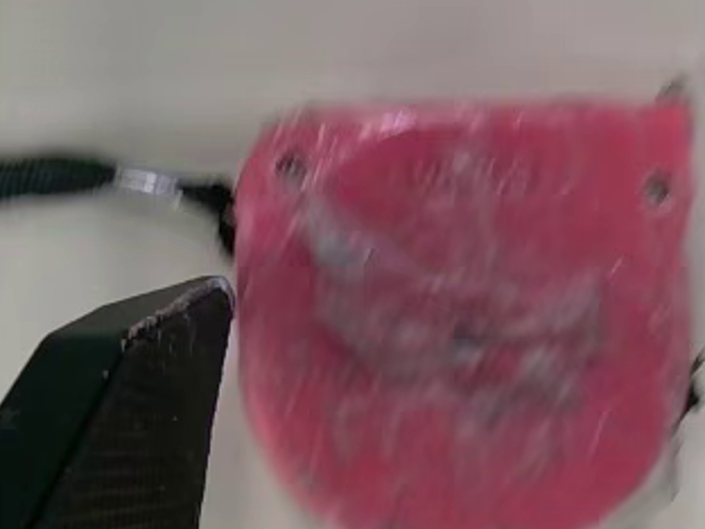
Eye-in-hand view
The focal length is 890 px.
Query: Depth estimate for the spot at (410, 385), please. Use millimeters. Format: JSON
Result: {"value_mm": 104}
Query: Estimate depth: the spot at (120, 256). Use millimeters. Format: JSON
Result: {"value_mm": 125}
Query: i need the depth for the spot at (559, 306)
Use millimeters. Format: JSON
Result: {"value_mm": 102}
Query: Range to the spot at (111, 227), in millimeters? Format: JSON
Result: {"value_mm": 125}
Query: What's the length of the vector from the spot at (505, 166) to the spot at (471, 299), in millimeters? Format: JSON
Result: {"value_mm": 16}
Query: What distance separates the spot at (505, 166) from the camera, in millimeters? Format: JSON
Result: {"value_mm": 101}
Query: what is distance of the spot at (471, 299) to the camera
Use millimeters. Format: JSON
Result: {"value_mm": 102}
